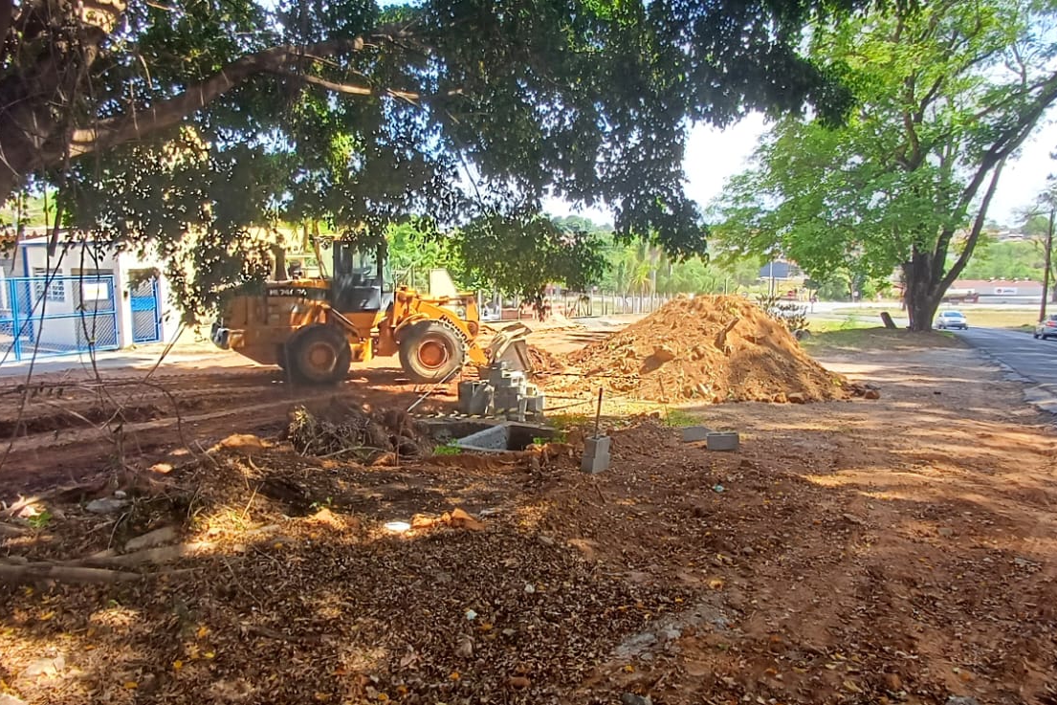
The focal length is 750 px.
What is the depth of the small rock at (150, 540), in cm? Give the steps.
Edge pixels: (123, 549), (176, 530)
Real size: about 33.4 cm
Size in the image = sqrt((176 - 123)^2 + (549 - 530)^2) = 56 px
Distance from the camera = focal length * real size / size in the image = 750 * 33.4 / 56 = 447.3 cm
